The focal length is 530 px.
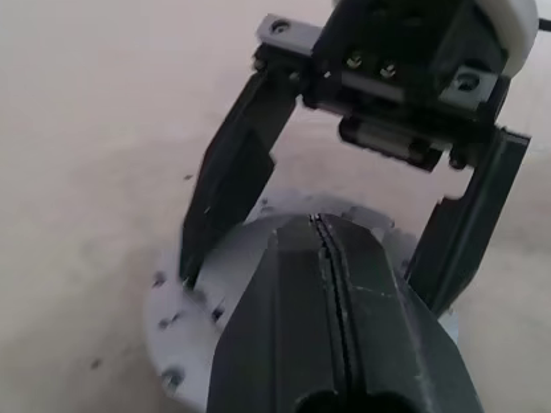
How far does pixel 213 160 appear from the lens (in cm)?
16.0

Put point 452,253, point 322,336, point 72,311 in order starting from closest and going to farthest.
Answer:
point 322,336 < point 452,253 < point 72,311

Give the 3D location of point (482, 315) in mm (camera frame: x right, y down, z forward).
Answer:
(70, 37, 179)

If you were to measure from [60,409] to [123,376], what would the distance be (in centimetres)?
2.0

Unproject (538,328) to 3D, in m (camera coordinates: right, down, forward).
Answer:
(0.088, 0.041, 0.176)

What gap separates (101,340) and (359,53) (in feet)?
0.399

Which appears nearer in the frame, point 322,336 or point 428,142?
point 322,336

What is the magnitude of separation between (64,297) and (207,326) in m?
0.069

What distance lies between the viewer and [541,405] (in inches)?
6.10

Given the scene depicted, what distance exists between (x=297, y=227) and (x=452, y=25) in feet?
0.242

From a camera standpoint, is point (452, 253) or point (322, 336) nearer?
point (322, 336)

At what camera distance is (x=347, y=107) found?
6.22 inches

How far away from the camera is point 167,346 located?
0.146 meters

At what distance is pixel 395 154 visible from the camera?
0.160m

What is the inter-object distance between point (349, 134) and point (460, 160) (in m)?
0.034

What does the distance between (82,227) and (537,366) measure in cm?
17.5

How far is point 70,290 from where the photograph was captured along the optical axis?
0.619ft

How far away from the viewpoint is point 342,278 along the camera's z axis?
0.235ft

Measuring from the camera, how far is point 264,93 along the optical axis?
0.535 feet

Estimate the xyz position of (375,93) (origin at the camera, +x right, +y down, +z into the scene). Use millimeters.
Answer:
(27, -30, 139)

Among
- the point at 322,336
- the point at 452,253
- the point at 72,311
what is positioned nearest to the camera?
the point at 322,336

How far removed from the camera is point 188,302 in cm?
15.4

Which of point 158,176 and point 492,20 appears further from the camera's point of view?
point 158,176
